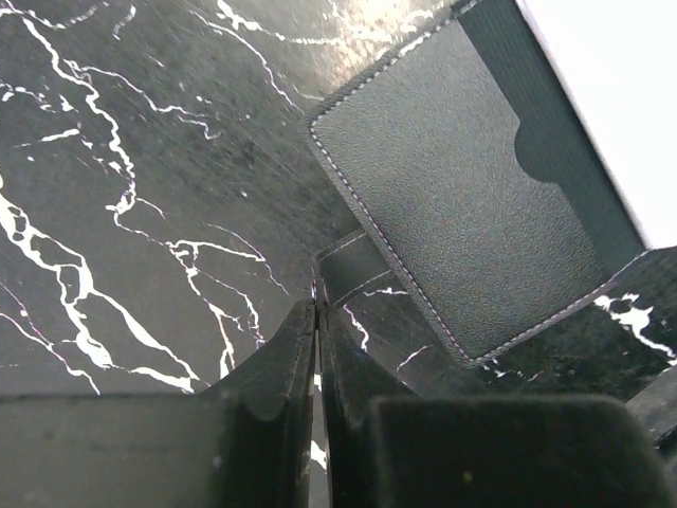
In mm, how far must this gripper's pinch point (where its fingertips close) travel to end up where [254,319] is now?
49

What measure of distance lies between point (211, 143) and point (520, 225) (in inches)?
4.44

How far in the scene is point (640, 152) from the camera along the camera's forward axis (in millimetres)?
136

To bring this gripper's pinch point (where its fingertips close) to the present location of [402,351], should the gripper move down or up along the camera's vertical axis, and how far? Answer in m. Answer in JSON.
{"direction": "down", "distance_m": 0.020}

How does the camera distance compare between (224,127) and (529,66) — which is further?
(224,127)

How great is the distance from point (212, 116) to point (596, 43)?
124 mm

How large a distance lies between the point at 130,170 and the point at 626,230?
179 mm

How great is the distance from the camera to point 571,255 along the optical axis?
5.90 inches

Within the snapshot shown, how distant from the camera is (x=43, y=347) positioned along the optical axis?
0.699ft

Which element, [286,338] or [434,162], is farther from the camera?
[434,162]

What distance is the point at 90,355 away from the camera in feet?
0.688

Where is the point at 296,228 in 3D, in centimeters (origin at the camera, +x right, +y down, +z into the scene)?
(-1.6, -1.0, 17.4)

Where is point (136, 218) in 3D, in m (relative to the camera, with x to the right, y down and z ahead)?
(-0.082, -0.014, 0.184)

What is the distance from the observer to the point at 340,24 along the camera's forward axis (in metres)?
0.150

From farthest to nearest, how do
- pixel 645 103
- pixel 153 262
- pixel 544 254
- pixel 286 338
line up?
pixel 153 262
pixel 544 254
pixel 645 103
pixel 286 338

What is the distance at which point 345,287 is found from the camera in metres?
0.178

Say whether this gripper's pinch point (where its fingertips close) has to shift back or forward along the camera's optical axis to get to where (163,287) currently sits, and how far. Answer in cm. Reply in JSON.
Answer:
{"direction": "forward", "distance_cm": 4.3}

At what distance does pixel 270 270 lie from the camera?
18.1 centimetres

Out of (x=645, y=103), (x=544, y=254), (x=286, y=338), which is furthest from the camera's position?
(x=544, y=254)

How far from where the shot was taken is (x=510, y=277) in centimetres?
15.2

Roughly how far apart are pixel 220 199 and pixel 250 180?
1.5 cm

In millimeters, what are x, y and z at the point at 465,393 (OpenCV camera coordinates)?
(51, 56, 184)

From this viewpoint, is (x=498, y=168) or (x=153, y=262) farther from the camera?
(x=153, y=262)

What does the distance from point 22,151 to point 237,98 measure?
97mm

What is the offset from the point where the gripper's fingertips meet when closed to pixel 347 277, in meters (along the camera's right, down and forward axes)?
(0.011, -0.010, 0.027)

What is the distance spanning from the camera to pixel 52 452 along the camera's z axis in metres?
0.030

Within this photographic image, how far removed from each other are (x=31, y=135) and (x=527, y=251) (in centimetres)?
19.4
